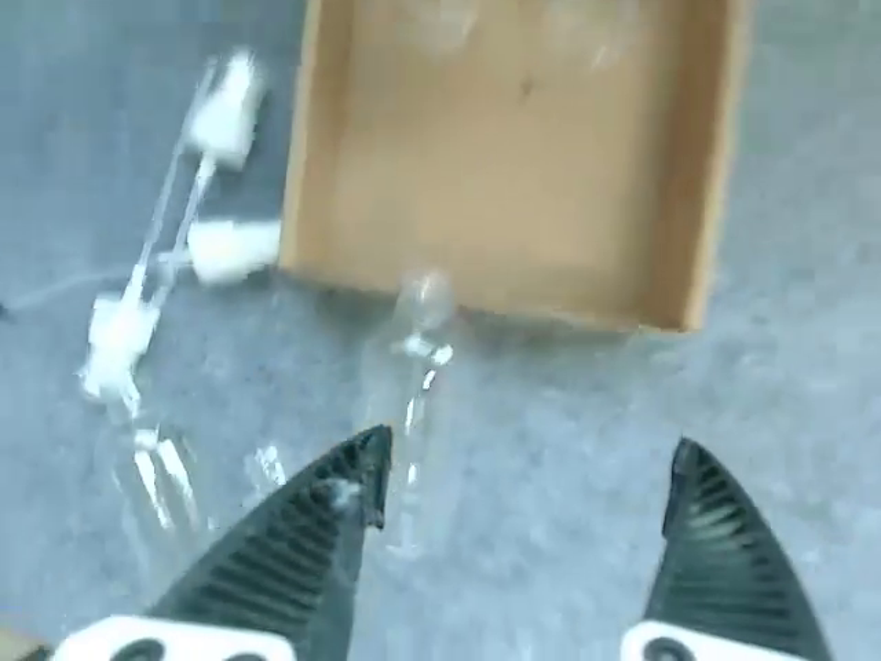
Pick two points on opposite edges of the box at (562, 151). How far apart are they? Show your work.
Physical size ≈ 15.3 cm
Opposite edges: (293, 122), (727, 169)
Apparent size = √((727 - 293)² + (169 - 122)²) = 437 px
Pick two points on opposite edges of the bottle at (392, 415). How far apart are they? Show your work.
Physical size ≈ 3.9 cm
Opposite edges: (358, 415), (450, 415)
Apparent size = 450 - 358 = 92 px
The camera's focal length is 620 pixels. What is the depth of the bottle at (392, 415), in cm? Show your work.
Distance from the camera = focal length · physical size / apparent size = 620 · 3.9 / 92 = 26.3 cm
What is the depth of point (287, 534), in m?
0.096
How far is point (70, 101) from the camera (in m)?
0.262
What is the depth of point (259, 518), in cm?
9.8
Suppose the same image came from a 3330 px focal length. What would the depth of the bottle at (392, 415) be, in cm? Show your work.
Distance from the camera = focal length · physical size / apparent size = 3330 · 3.9 / 92 = 141.2 cm
